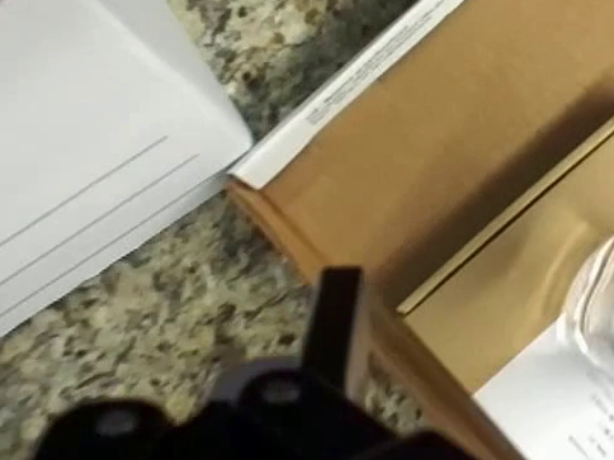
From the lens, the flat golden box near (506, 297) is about 41.2 centimetres away.
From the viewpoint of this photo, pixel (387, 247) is 45.1 centimetres away.
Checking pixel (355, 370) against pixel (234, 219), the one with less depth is pixel (355, 370).
